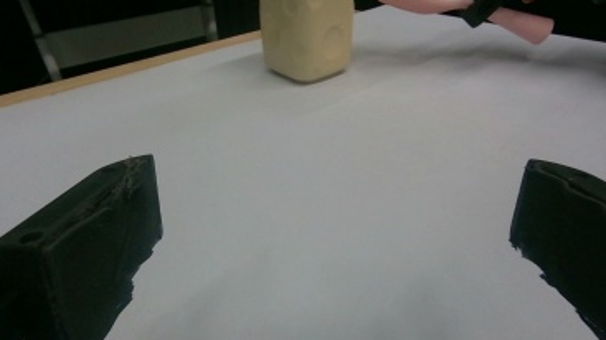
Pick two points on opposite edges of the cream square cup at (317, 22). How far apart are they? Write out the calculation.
Actual size ≈ 9.7 cm
Edge pixels: (261, 22), (352, 22)
Apparent size = 352 − 261 = 91 px
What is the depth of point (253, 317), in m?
0.17
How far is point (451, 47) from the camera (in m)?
0.49
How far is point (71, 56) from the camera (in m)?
1.52
